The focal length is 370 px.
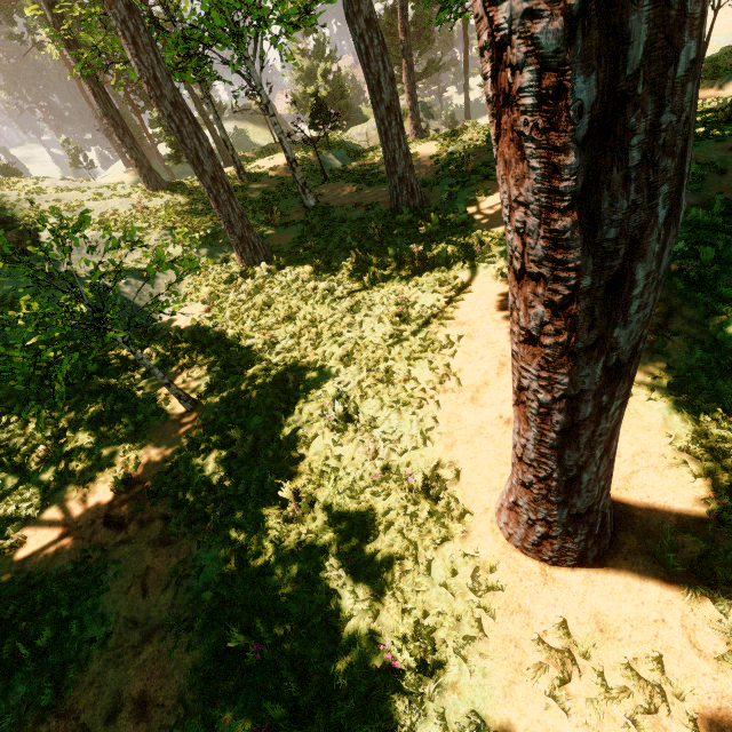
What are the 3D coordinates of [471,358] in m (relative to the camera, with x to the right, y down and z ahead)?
(2.22, -0.16, 7.68)

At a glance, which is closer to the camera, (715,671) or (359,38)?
(715,671)

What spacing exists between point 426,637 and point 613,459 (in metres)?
3.01

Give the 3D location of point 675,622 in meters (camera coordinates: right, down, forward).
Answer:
(3.26, 2.70, 3.85)

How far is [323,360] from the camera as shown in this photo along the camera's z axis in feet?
30.2

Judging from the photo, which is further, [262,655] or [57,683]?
[57,683]

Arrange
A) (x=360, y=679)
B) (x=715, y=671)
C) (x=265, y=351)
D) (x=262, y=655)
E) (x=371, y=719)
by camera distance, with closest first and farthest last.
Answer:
(x=715, y=671) → (x=371, y=719) → (x=360, y=679) → (x=262, y=655) → (x=265, y=351)

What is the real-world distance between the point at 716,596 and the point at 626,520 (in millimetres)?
1008

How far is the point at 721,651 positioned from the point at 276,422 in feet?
23.8

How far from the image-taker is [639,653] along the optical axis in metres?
3.81

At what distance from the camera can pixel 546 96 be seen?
1.48m

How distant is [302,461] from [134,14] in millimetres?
12512

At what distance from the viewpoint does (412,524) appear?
551 cm

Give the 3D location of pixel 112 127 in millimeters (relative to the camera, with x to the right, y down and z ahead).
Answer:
(-13952, -13133, 20156)

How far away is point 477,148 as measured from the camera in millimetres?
16109

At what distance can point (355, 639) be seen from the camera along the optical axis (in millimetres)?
4734

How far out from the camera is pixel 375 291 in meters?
10.8

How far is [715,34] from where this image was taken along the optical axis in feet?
158

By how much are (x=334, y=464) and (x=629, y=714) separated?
4.82 meters

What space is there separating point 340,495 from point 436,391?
272cm

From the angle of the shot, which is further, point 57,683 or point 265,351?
point 265,351

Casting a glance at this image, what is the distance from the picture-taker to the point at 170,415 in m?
9.36

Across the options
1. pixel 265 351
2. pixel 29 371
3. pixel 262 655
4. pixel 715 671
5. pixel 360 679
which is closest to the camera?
pixel 715 671
